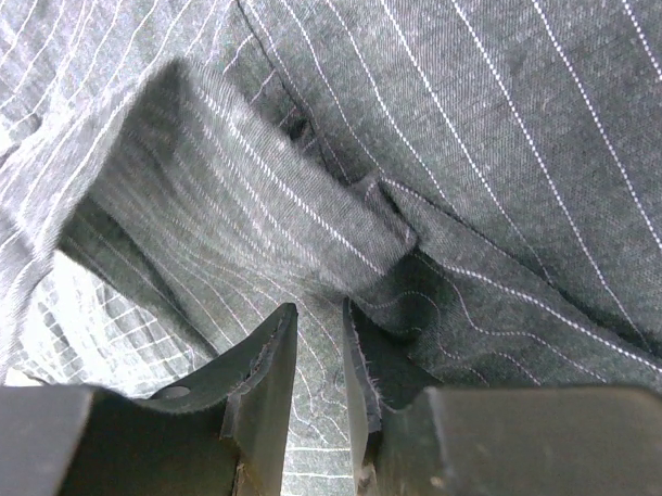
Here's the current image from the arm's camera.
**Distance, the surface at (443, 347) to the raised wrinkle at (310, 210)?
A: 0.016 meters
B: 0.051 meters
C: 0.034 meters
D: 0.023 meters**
B

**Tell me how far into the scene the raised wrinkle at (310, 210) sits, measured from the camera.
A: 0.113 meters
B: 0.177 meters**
A

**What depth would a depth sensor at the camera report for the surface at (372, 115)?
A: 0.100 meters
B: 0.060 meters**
A

